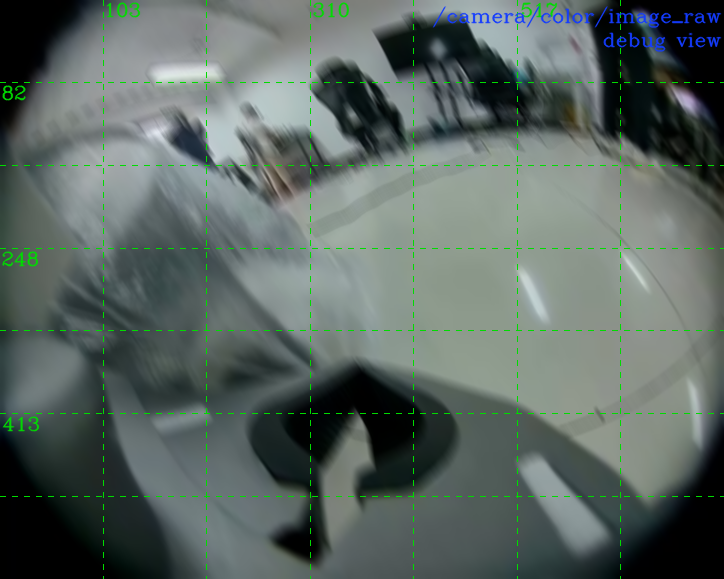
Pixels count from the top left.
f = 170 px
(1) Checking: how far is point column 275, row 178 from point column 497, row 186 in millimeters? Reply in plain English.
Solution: About 3399 mm.
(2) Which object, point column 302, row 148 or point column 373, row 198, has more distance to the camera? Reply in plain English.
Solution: I'd go with point column 302, row 148.
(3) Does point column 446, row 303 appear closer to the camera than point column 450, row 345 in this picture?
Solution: no
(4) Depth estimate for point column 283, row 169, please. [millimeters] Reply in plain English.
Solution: It's about 2536 mm away.
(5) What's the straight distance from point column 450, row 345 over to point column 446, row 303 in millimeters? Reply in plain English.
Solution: Close to 55 mm.
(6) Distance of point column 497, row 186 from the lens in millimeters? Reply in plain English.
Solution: About 348 mm.
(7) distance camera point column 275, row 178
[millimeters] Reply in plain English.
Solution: Close to 2619 mm.
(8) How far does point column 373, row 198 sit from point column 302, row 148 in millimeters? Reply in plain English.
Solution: About 2674 mm apart.
